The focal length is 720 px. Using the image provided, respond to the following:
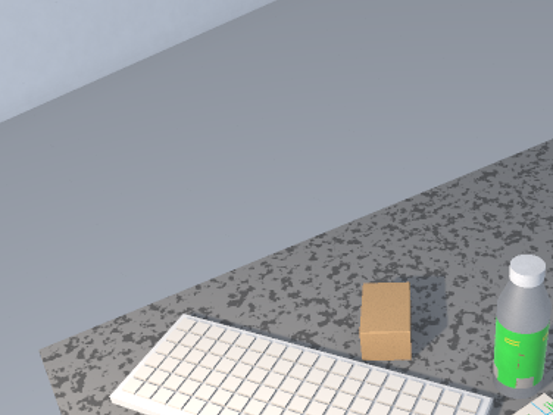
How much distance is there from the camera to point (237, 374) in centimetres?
72.3

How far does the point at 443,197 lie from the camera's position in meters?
0.959

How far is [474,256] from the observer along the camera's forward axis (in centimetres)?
84.7

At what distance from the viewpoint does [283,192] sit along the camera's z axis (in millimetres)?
2260

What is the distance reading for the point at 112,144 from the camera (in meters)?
2.678

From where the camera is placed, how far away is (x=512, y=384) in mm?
651

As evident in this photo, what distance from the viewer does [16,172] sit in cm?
259.9

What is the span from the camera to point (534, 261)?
0.601 meters

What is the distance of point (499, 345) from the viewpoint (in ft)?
2.101

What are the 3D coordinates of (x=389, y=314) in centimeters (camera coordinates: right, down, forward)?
(11.6, 11.0, 72.7)
